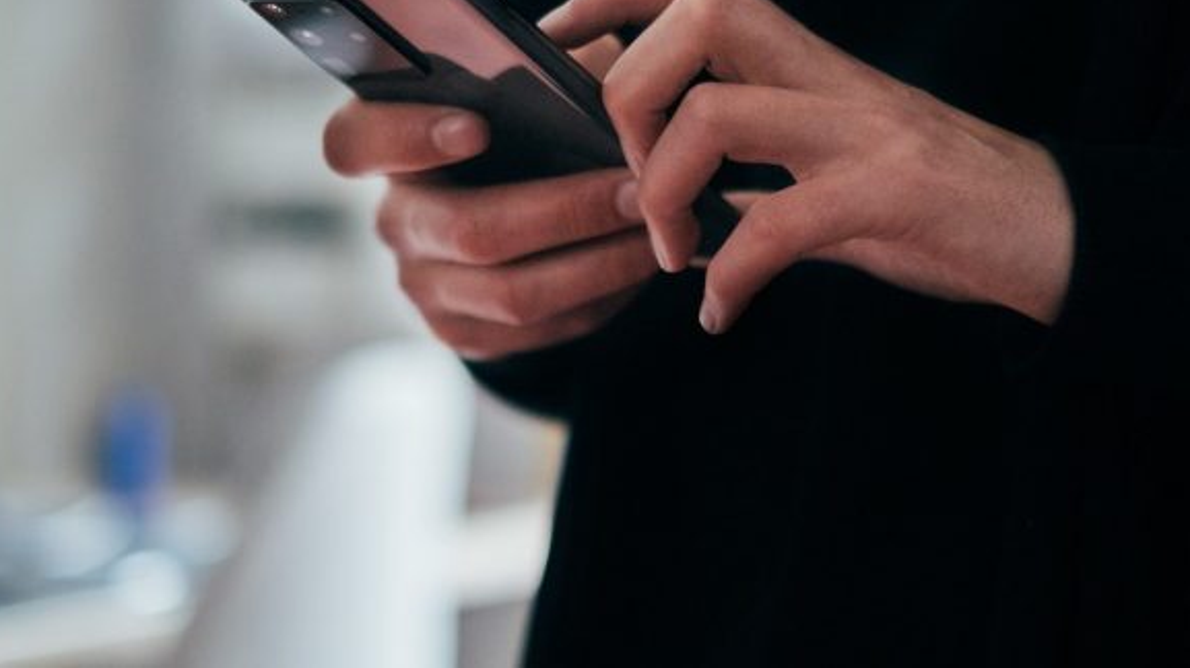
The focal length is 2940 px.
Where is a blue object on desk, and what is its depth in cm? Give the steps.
Position in the image: (135, 454)
Edges: (135, 386), (135, 543)
Size in the image = 543 - 386 = 157 px
Actual size: about 11.7 cm
Distance from the camera = focal length * actual size / size in the image = 2940 * 11.7 / 157 = 219.1 cm
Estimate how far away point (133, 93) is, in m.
2.811
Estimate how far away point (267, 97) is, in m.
2.770
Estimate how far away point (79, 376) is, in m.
2.742
